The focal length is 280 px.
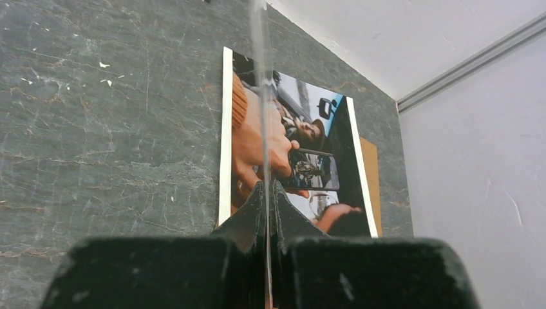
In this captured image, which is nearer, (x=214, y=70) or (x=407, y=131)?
(x=214, y=70)

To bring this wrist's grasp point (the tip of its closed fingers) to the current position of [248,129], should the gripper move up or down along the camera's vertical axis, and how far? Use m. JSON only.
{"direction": "up", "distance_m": 0.056}

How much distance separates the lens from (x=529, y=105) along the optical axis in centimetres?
52.0

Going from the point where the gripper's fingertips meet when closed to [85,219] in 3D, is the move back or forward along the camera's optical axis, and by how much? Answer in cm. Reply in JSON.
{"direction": "forward", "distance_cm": 11.4}

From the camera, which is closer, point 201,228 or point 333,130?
point 201,228

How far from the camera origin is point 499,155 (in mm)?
525

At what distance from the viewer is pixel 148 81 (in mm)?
359

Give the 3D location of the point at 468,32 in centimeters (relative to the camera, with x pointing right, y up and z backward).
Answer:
(43.0, 26.9, -60.2)

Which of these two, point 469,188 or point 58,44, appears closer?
point 58,44

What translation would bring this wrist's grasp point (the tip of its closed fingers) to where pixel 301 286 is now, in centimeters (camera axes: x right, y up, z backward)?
(0.5, 0.2, 11.8)

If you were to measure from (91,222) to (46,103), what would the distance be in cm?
13.2

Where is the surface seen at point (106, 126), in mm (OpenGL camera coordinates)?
(-184, 32, -308)

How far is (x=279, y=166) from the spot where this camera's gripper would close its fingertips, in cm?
27.3

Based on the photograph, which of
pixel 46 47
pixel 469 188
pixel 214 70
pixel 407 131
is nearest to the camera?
pixel 46 47

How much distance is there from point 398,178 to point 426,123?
7.64 inches

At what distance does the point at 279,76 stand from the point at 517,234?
477mm

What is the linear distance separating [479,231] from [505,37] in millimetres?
422

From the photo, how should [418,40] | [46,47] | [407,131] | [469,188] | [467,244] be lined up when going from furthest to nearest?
[407,131] > [418,40] > [469,188] > [467,244] > [46,47]

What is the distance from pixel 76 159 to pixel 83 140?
0.072 feet

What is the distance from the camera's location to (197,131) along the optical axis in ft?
1.218

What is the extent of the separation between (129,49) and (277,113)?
0.233 metres

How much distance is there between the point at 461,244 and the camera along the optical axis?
1.678ft

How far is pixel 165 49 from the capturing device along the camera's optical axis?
1.294 ft

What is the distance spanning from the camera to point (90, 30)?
343 millimetres

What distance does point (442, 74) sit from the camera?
692 millimetres

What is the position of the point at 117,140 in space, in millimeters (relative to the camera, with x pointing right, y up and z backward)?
(-172, 17, -309)

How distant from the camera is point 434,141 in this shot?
655 millimetres
